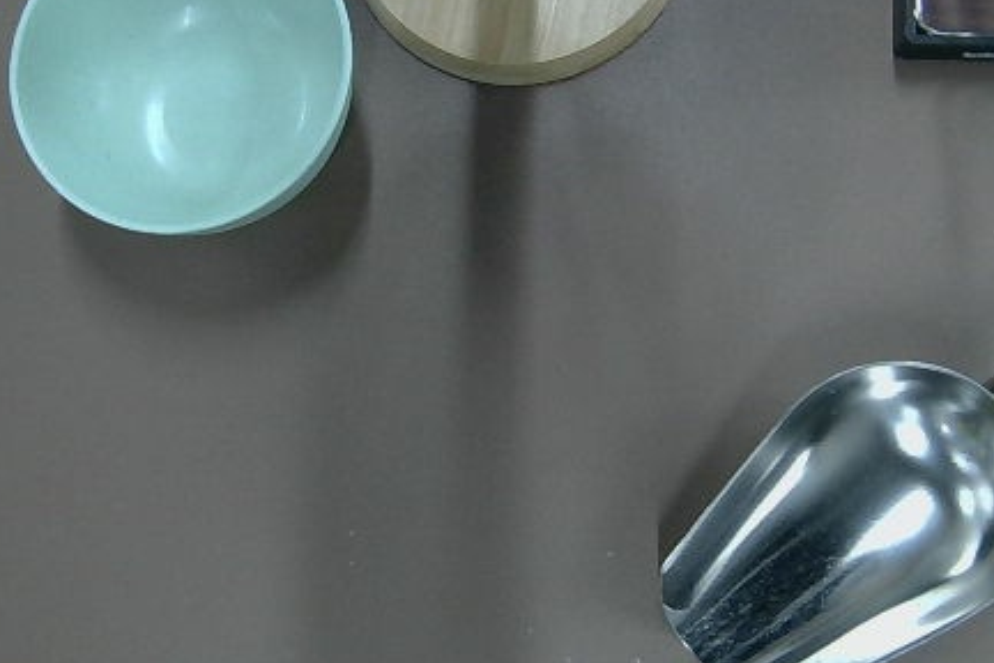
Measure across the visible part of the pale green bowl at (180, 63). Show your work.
True span: about 13.3 cm
Opposite edges: (10, 66), (350, 66)
Span in the image = 350 - 10 = 340 px
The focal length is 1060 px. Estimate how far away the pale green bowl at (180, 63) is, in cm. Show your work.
Distance from the camera = focal length * true span / span in the image = 1060 * 13.3 / 340 = 41.5 cm
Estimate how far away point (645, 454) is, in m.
0.432
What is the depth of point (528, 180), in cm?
45.1
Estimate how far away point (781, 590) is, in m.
0.405
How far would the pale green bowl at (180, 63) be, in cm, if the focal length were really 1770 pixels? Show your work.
Distance from the camera = focal length * true span / span in the image = 1770 * 13.3 / 340 = 69.2 cm
